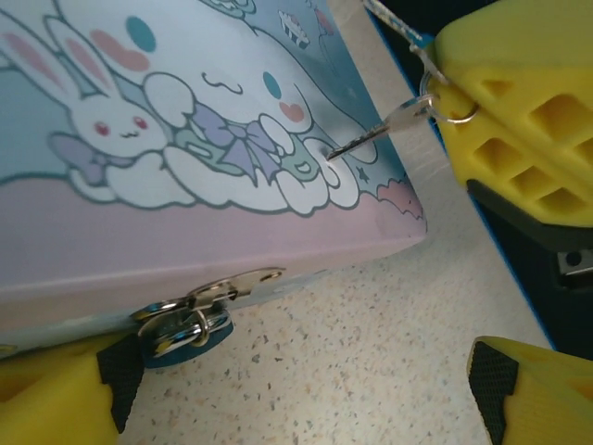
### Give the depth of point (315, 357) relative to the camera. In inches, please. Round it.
7 inches

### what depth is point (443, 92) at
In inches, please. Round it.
3 inches

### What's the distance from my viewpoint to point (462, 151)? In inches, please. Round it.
4 inches

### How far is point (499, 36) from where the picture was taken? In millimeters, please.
79 millimeters

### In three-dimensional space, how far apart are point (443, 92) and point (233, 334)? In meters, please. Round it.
0.11 meters

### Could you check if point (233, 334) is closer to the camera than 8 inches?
Yes

